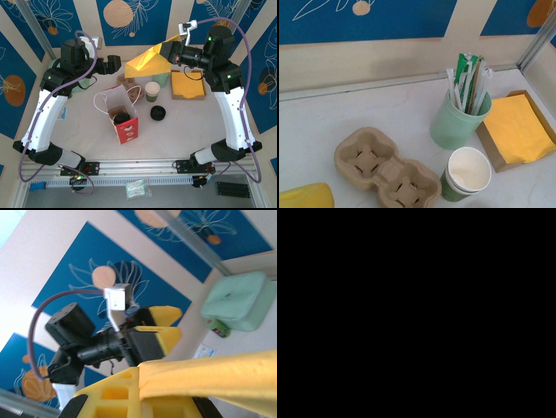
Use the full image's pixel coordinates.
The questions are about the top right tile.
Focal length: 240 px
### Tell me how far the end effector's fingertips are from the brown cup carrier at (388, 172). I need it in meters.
It measures 0.394 m.

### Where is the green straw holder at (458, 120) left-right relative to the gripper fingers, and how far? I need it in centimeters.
I'd say 1.5 cm to the right.

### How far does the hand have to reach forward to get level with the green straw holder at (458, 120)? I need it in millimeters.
About 387 mm along the axis.

